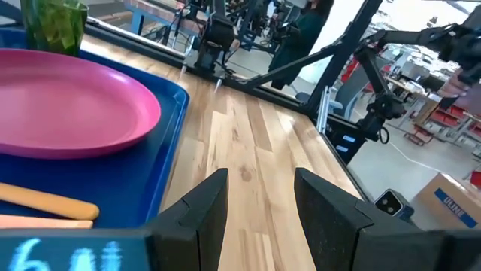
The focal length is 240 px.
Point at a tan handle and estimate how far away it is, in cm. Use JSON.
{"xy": [71, 208], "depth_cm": 22.4}
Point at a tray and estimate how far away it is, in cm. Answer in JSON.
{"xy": [117, 181], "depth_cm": 28.2}
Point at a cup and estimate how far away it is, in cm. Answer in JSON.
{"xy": [54, 17], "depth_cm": 37.9}
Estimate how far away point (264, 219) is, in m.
0.324
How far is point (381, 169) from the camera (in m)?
3.128
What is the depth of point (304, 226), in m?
0.094
